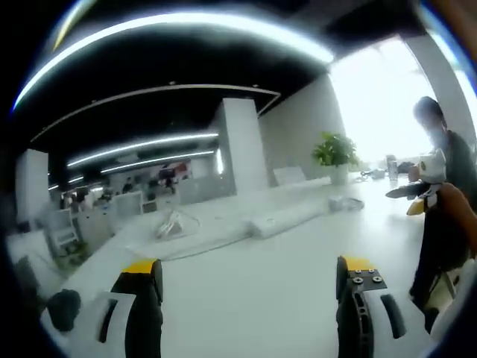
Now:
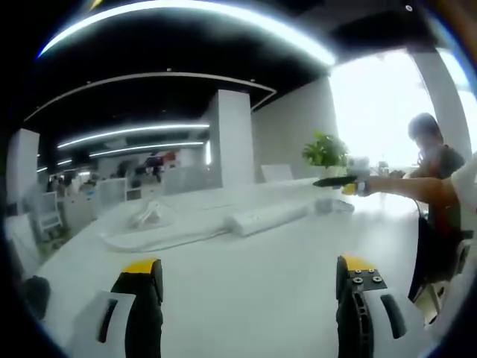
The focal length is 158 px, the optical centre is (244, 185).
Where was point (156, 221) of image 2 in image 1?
[179, 231]
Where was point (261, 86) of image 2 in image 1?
[265, 91]
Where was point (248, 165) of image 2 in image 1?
[260, 171]
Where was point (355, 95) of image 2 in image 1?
[357, 90]
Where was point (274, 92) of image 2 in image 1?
[278, 95]
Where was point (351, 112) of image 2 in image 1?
[355, 107]
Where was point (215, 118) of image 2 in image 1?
[222, 126]
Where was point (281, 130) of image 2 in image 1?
[289, 133]
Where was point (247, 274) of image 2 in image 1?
[270, 270]
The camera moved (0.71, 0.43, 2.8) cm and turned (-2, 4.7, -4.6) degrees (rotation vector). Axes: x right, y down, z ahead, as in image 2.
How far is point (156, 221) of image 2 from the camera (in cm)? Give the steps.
In image 1: (179, 231)
Lens distortion: too large to triangulate
Depth by eye ≈ 39.7 cm
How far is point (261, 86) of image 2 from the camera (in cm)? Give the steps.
In image 1: (265, 91)
Lens distortion: too large to triangulate
Depth by eye ≈ 254.8 cm
